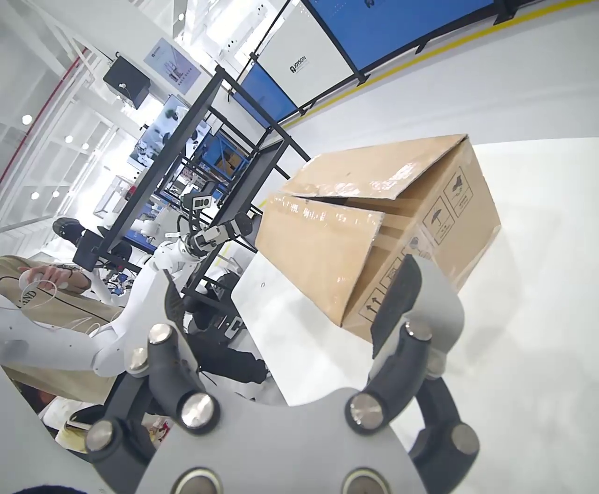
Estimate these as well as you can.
[request] how about the box at [374, 220], is it farther than 50 cm from the camera
[reply] No.
[request] The spot at [343, 323]: less than 10 cm from camera?
[reply] No.
[request] Compare the depth of the spot at [159, 42] and the spot at [517, 352]; which is closer to the camera?
[reply] I'd say the spot at [517, 352].
[request] Which is nearer to the camera, would you say: the spot at [475, 474] or the spot at [196, 243]?
[reply] The spot at [475, 474], by the look of it.
